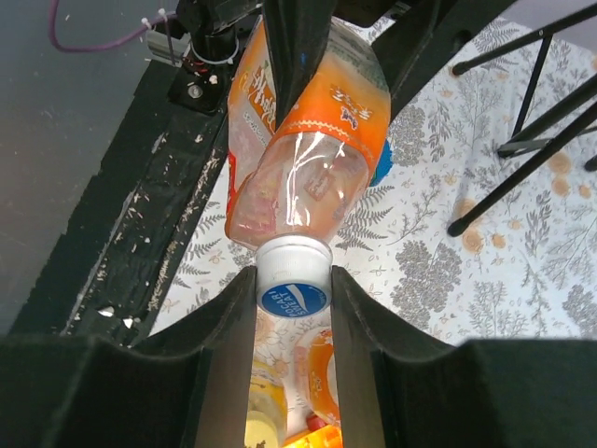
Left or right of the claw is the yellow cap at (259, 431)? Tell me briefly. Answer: Easy: left.
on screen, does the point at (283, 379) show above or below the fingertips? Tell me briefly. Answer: The point at (283, 379) appears below the fingertips in the photo.
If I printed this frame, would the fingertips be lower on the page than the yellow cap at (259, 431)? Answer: No.
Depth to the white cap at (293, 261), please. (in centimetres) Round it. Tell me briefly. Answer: Depth: 13 cm.
